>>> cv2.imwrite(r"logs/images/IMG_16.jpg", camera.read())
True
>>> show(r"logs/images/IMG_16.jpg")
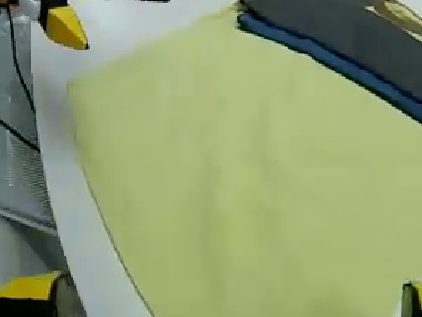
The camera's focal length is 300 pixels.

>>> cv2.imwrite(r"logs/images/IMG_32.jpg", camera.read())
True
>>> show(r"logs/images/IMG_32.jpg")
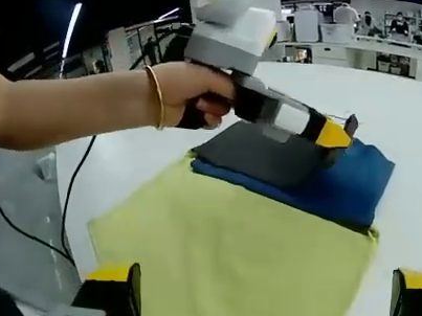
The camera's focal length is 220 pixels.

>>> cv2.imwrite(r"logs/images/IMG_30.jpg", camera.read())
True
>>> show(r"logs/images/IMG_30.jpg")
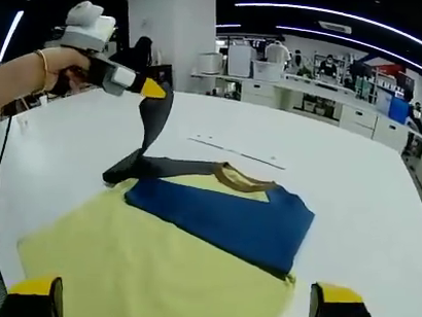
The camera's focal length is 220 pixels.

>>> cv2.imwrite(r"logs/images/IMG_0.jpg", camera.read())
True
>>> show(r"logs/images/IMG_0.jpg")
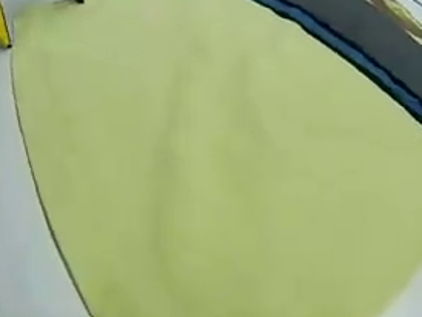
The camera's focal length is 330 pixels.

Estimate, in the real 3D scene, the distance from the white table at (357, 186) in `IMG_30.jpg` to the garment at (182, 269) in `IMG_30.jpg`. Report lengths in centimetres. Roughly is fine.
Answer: I'd say 46 centimeters.
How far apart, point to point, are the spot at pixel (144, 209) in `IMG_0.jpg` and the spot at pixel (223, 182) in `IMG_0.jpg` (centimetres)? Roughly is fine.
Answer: I get 4 centimeters.
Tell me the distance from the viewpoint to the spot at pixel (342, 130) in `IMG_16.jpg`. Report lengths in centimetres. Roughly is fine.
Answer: 21 centimeters or so.
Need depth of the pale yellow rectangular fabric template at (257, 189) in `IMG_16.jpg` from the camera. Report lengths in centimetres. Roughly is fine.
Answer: Close to 19 centimeters.
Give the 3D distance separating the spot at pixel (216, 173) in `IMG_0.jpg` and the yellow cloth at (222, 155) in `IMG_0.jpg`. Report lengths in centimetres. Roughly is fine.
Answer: It's about 1 centimeter.
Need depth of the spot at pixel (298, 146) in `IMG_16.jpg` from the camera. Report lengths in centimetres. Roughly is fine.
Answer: Depth: 21 centimeters.
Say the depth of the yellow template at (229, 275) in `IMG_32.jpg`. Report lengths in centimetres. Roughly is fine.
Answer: Close to 21 centimeters.
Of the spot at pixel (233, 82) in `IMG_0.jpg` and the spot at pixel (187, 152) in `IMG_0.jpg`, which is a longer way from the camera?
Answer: The spot at pixel (233, 82) in `IMG_0.jpg` lies farther out.
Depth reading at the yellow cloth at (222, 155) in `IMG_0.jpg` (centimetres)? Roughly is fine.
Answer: About 16 centimeters.
